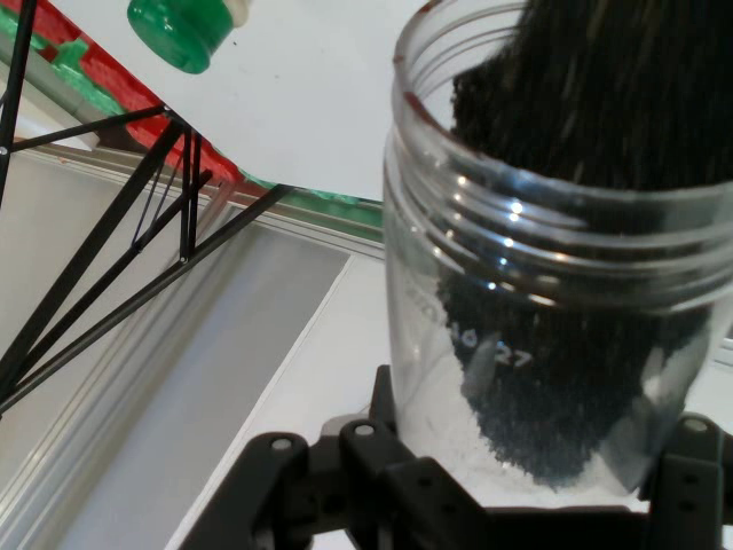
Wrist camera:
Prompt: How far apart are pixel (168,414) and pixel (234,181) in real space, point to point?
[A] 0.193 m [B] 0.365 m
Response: [B] 0.365 m

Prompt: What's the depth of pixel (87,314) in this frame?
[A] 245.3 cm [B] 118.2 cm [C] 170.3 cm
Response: [B] 118.2 cm

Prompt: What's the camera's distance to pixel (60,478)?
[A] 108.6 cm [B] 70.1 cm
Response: [A] 108.6 cm

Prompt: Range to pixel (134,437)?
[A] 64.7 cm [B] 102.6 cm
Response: [B] 102.6 cm

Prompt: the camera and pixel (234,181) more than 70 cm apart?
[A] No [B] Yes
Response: [B] Yes

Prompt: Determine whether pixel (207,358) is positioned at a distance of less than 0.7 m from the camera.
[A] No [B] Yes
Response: [A] No

